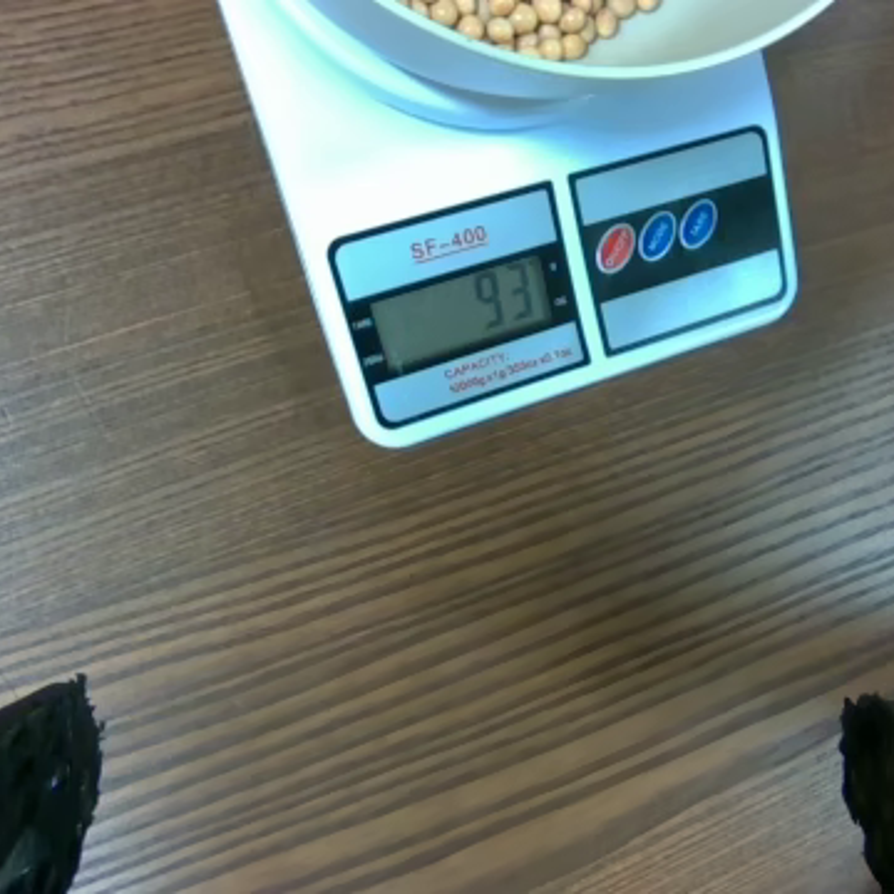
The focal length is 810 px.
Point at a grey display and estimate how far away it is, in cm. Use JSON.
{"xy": [485, 306], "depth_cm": 23.4}
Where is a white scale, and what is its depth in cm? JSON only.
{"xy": [535, 257], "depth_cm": 23.5}
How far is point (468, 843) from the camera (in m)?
0.272
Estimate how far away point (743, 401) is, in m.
0.281
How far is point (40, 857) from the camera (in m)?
0.084
